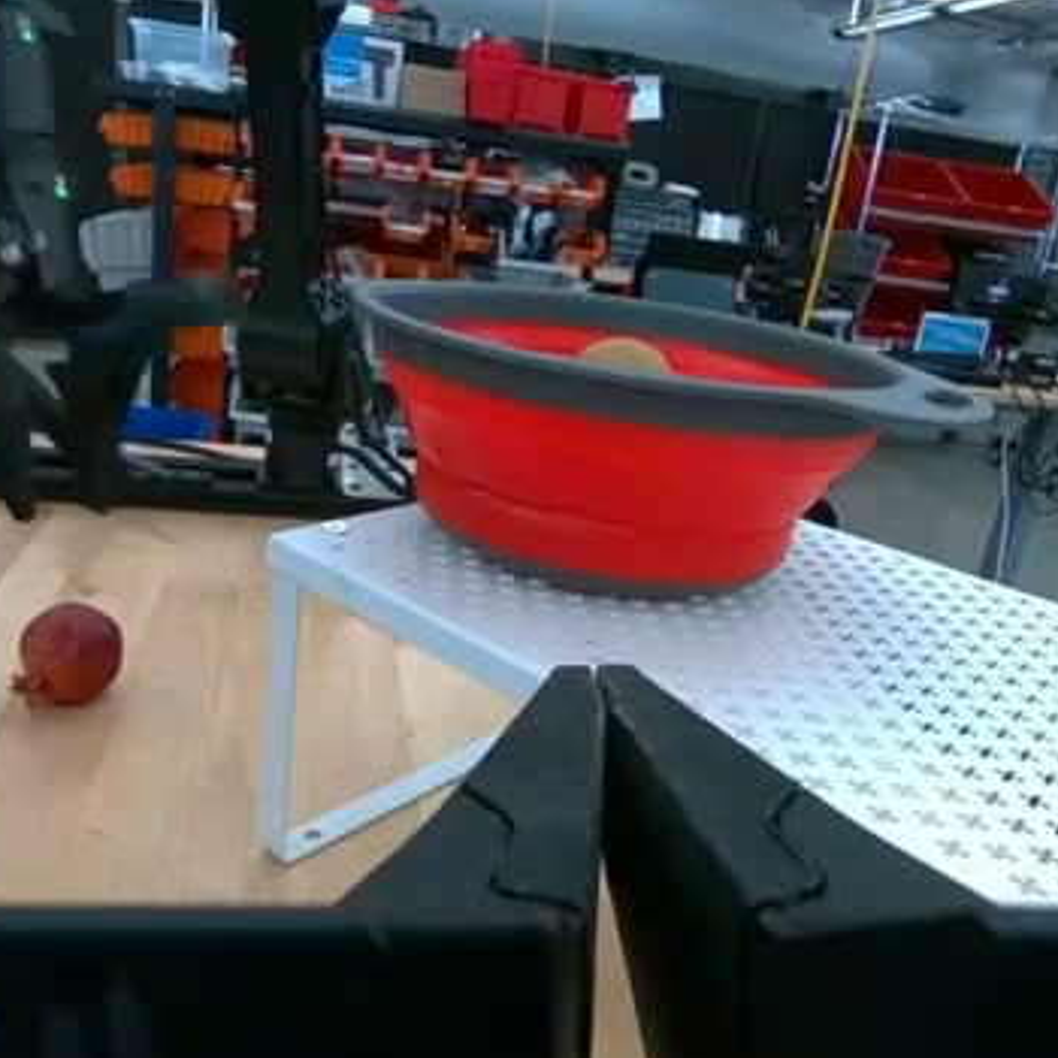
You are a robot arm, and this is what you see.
(1) Hey, how wide's the fruit at <71, 639>?
Solution: ~43 millimeters
(2) Depth of the fruit at <71, 639> from the viewer?
Solution: ~460 millimeters
